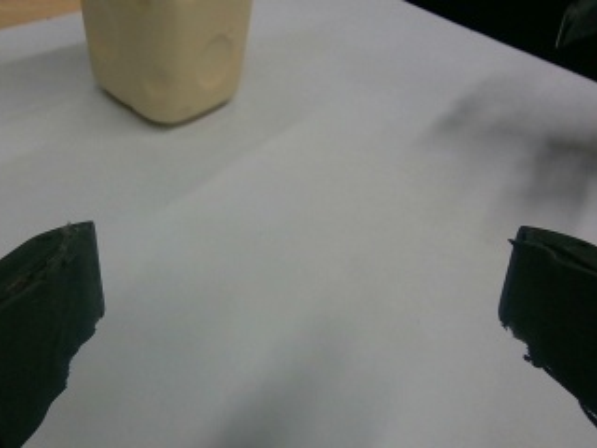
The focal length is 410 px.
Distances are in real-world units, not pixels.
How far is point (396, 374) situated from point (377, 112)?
8.57 inches

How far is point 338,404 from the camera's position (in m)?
0.169

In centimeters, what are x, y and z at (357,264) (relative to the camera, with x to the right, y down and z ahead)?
(3.1, 2.2, 22.2)

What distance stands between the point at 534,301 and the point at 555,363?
0.037 feet

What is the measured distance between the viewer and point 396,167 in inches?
11.45

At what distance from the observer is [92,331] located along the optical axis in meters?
0.079

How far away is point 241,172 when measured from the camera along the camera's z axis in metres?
0.248

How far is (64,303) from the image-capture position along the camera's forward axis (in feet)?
0.227

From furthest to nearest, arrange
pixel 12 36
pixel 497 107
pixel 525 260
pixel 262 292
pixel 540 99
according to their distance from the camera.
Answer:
1. pixel 540 99
2. pixel 497 107
3. pixel 12 36
4. pixel 262 292
5. pixel 525 260

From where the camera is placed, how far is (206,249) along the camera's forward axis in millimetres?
203

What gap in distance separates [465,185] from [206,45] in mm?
198

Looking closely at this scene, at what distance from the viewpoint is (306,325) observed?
0.620 feet

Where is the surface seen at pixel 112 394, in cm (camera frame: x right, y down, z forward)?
(-7.1, 6.5, 14.7)

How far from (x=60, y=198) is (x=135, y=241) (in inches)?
1.92

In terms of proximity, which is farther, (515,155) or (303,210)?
(515,155)

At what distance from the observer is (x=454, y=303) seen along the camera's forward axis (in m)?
0.221

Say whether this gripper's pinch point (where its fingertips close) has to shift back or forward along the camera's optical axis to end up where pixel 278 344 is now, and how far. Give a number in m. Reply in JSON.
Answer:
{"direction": "forward", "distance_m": 0.065}

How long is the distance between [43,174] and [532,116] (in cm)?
40.9

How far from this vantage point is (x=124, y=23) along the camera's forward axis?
0.213m

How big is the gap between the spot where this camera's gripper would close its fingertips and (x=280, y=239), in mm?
107

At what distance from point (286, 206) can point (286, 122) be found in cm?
8.6

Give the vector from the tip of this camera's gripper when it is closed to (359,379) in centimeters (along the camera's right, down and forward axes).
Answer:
(2.7, 6.0, 6.4)

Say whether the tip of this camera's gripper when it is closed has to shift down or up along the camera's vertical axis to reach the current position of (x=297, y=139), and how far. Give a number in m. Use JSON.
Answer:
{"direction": "up", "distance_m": 0.067}

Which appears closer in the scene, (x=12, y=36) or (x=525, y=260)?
(x=525, y=260)

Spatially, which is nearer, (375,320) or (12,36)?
(375,320)

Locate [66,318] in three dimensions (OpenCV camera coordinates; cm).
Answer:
(-4.2, 1.7, 7.0)

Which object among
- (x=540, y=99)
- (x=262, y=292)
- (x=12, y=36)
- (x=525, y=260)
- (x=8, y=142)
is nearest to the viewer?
(x=525, y=260)
